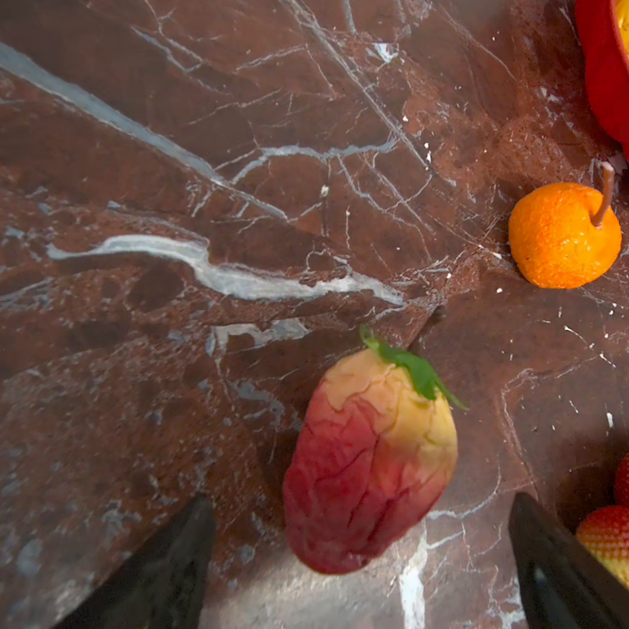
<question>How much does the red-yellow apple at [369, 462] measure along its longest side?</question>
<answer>7 cm</answer>
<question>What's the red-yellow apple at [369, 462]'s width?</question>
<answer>5 cm</answer>
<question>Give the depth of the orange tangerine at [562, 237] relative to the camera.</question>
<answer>16 cm</answer>
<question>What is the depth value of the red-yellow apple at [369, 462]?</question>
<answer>10 cm</answer>
